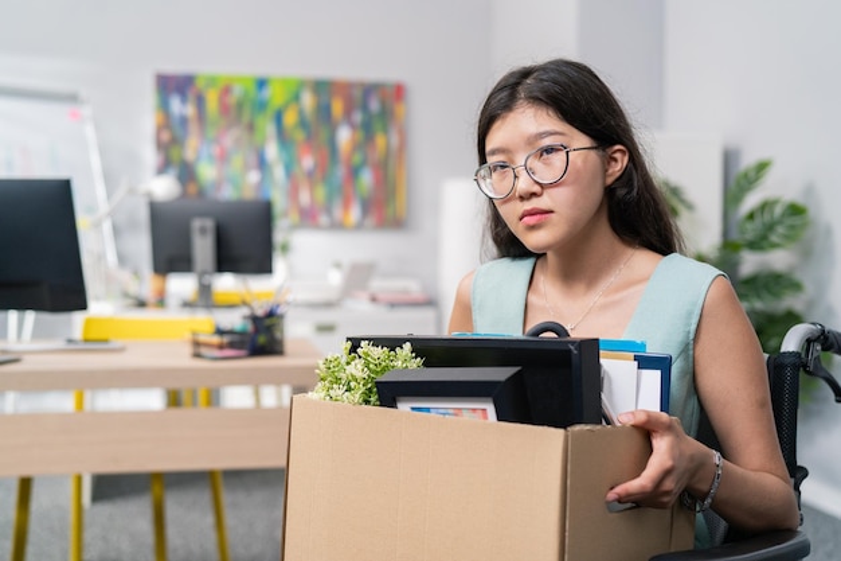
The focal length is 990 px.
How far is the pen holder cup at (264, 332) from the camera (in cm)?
254.9
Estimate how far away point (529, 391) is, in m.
0.97
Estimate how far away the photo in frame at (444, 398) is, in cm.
96.3
